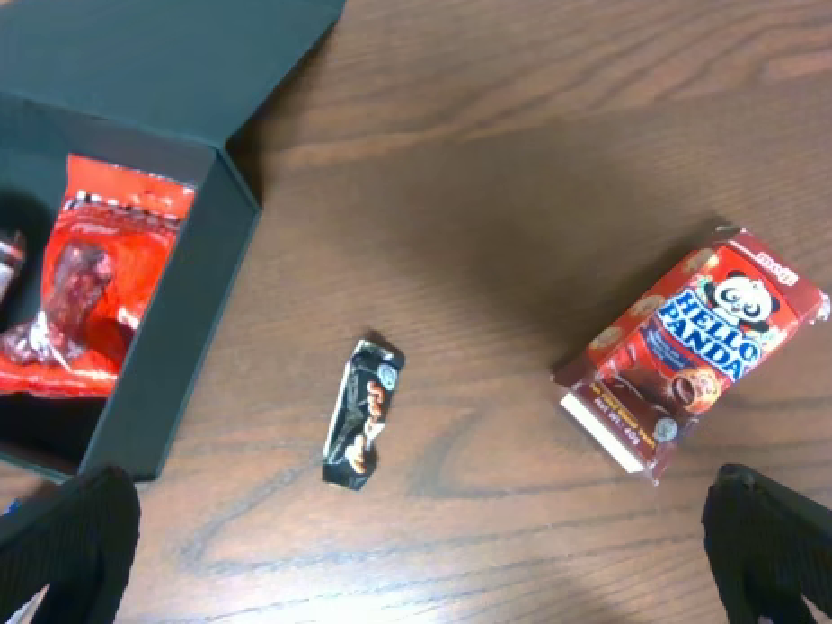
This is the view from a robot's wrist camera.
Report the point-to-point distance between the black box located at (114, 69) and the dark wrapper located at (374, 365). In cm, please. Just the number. 22.9
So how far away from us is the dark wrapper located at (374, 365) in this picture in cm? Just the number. 33.9
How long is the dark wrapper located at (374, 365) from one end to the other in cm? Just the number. 7.9
